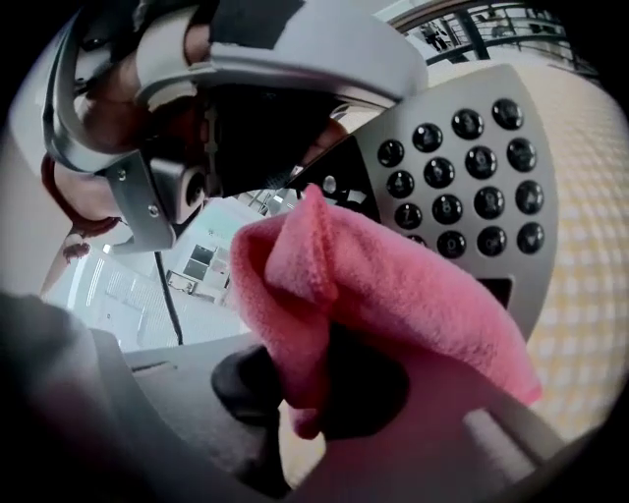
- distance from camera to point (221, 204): 1.4 m
